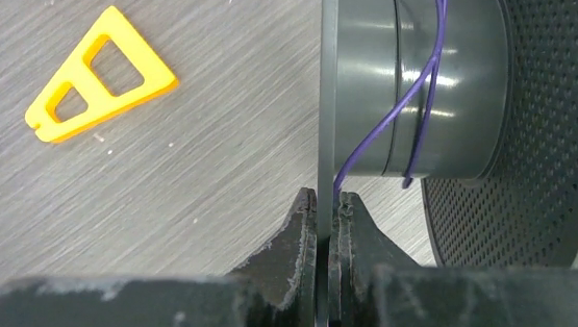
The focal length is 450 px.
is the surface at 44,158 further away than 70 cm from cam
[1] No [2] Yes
1

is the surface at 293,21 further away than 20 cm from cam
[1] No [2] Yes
2

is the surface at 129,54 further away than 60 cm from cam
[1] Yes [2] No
2

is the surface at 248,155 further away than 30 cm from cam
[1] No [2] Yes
2

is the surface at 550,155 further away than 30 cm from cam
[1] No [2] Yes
1

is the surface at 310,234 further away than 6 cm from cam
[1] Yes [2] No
1

